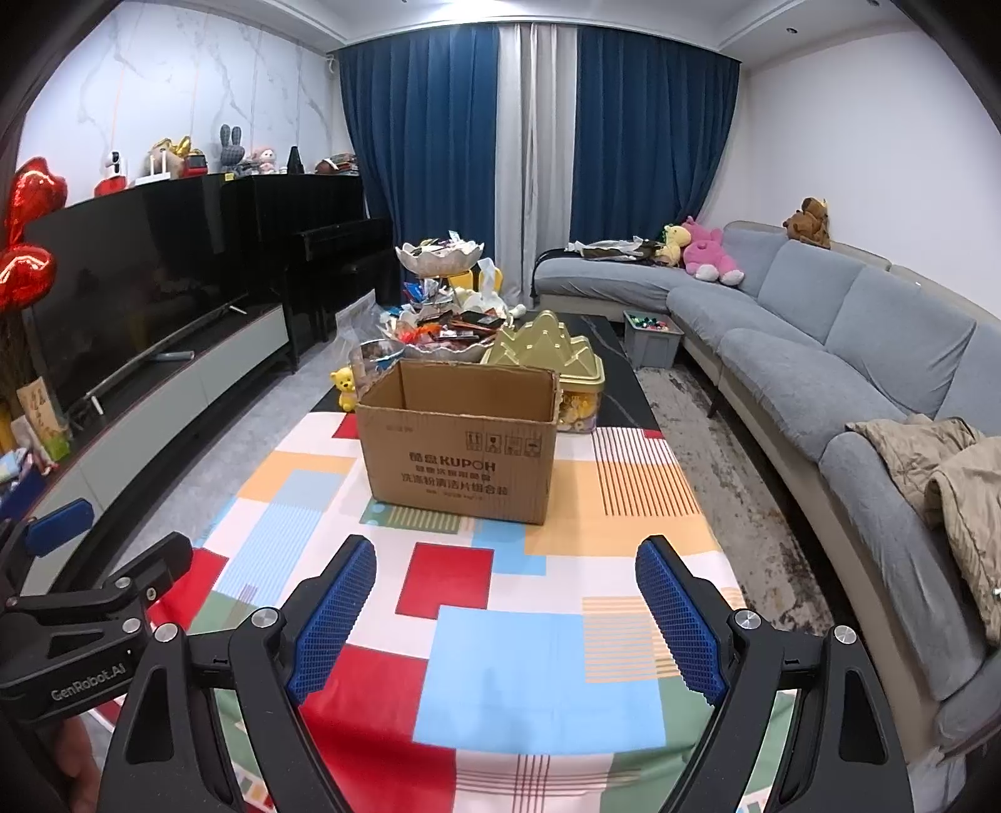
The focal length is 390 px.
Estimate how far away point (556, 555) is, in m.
0.44
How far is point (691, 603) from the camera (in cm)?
8.2
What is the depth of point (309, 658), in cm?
6.9
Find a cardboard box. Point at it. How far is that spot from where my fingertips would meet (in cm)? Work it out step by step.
Where the fingertips would meet: at (509, 537), depth ≈ 12.9 cm
Cardboard box: at (457, 438), depth ≈ 41.6 cm
Ahead = object depth - fingertip depth = 41.6 - 12.9 = 28.7 cm
Right of the fingertips ≈ -5.4 cm
Down from the fingertips ≈ -2.8 cm
Distance = √(ahead² + right² + down²) = √(28.7² + (-5.4)² + (-2.8)²) = 29.3 cm
